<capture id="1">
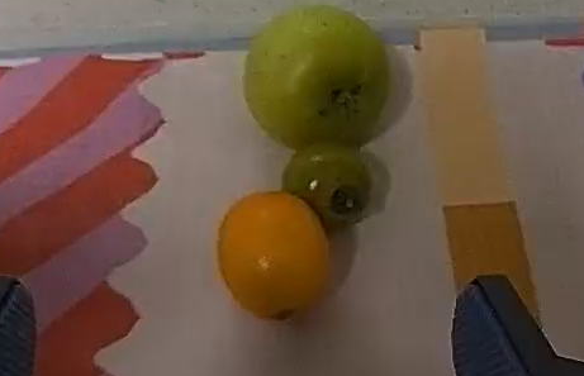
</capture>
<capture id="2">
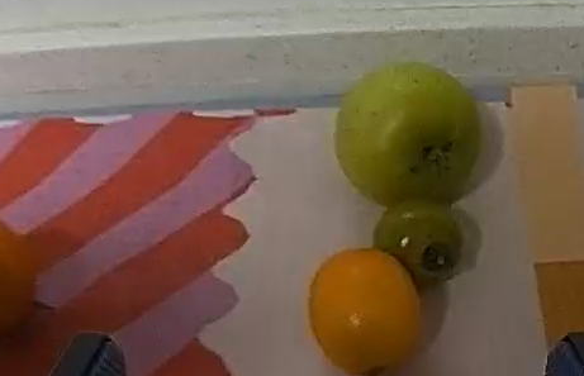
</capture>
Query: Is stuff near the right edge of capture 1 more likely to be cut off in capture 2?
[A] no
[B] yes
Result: B
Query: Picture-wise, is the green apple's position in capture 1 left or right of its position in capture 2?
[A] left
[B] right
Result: A
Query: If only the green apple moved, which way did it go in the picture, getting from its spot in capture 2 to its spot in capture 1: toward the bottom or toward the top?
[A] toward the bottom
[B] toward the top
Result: B
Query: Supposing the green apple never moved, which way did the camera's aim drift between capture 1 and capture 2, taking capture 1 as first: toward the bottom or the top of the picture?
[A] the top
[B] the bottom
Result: A
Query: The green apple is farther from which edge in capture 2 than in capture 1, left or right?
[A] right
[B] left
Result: B
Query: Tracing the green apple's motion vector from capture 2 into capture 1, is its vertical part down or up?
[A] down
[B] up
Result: B
